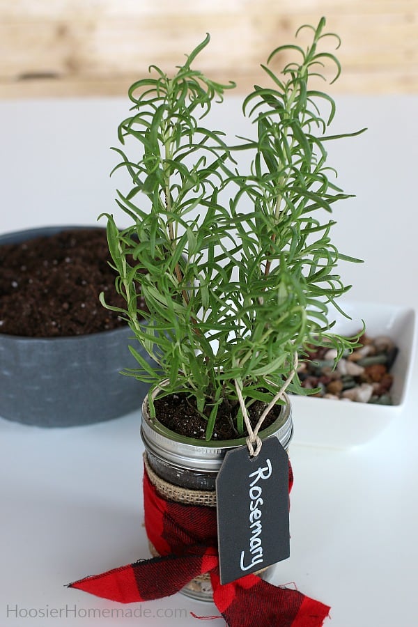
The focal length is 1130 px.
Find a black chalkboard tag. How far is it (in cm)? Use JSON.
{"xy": [252, 511], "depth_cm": 63.7}
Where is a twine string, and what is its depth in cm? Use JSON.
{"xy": [254, 433], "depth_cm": 62.3}
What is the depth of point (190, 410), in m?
0.660
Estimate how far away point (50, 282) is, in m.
0.874
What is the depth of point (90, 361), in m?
0.792
